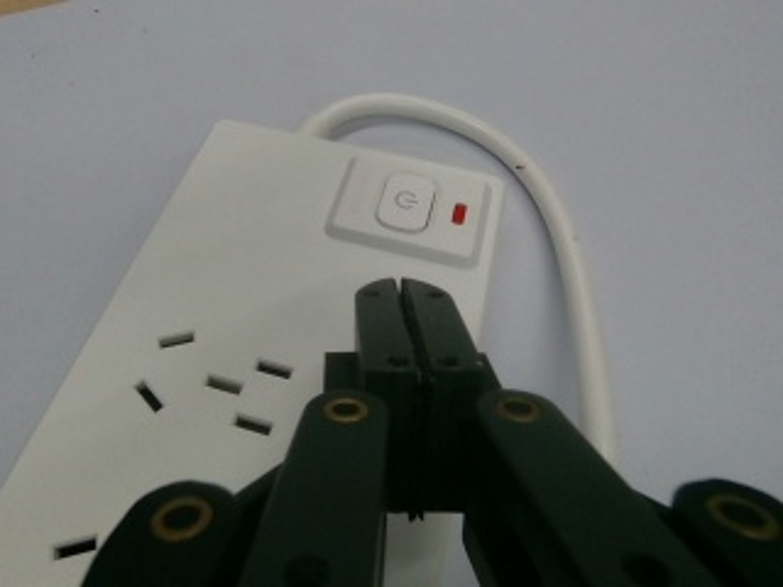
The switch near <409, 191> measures 1.3 cm across.
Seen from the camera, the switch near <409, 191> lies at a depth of 13.9 cm.
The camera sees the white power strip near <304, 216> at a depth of 13.8 cm.
